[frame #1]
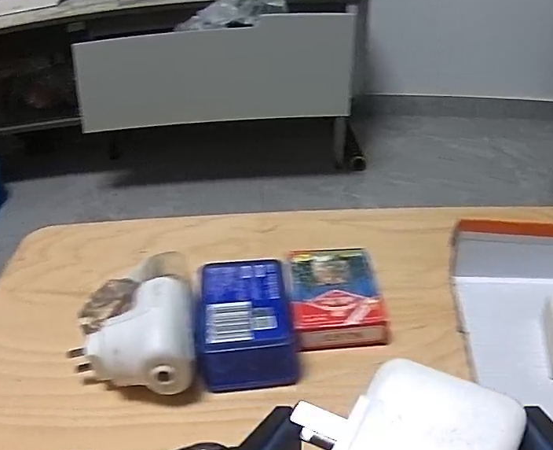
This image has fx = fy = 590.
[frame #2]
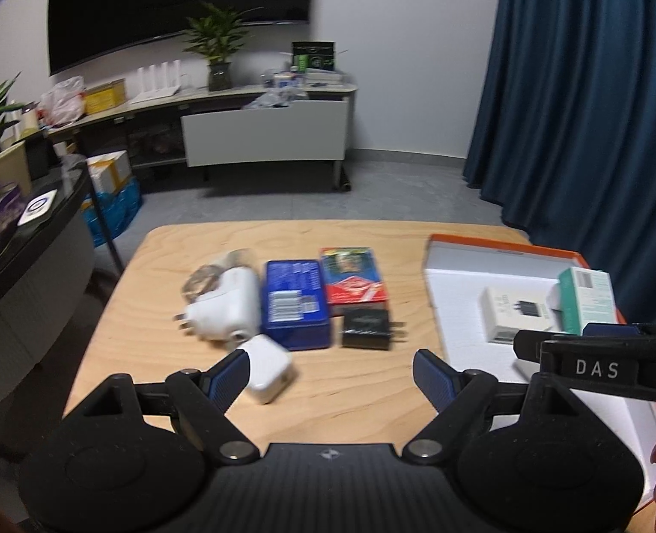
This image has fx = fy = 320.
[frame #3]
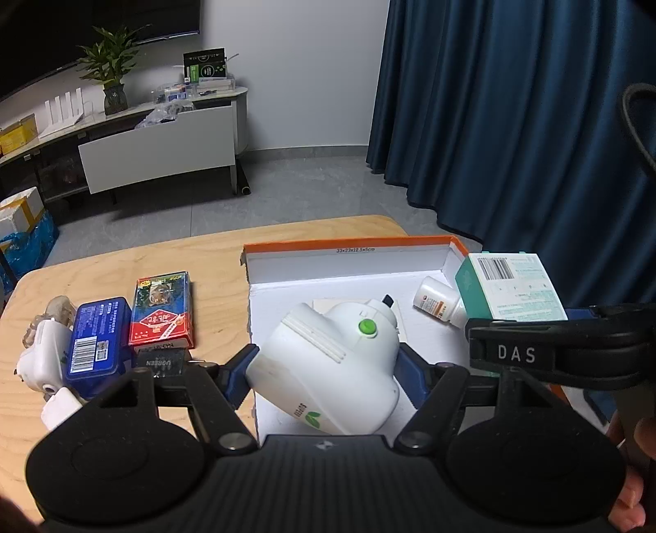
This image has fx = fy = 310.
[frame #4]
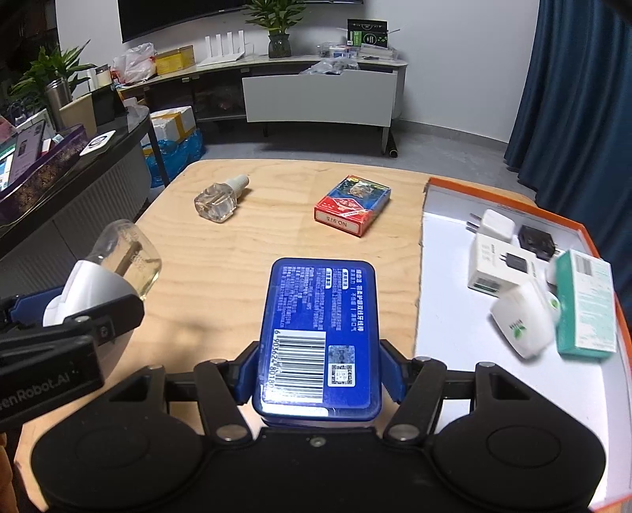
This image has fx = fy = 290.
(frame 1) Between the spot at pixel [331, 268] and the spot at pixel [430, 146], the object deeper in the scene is the spot at pixel [430, 146].
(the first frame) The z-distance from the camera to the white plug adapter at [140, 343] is 1.0ft.
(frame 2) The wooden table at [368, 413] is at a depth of 0.7ft.
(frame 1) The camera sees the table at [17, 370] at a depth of 1.2ft.
